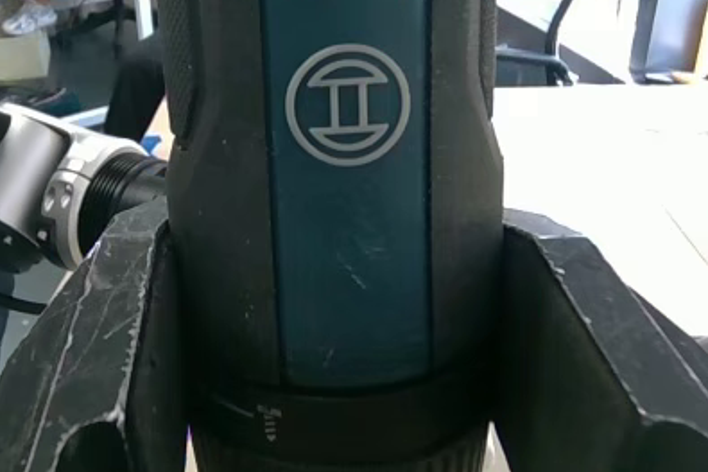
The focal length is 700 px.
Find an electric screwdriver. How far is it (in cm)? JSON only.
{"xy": [323, 72], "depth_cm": 6.6}
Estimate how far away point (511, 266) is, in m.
0.079
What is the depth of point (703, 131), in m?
0.589
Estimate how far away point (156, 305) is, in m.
0.068
